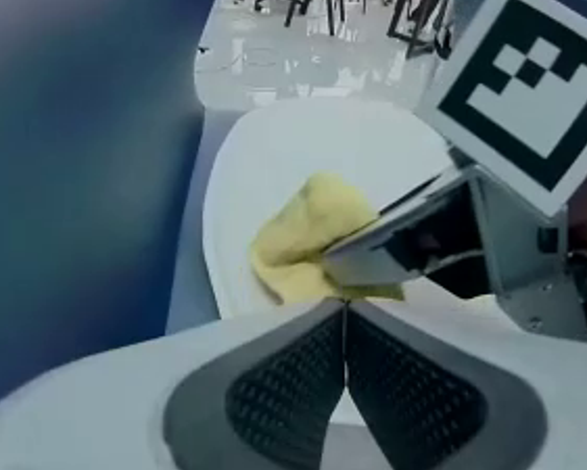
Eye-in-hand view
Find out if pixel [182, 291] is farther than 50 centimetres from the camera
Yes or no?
no
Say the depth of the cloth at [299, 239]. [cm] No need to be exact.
22 centimetres or so.
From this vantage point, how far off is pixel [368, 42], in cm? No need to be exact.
Its depth is about 188 centimetres.
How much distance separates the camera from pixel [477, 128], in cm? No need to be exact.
Its depth is about 10 centimetres.
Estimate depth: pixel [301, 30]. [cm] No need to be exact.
It's roughly 191 centimetres from the lens.
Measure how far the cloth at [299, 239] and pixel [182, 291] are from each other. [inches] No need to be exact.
About 4 inches.
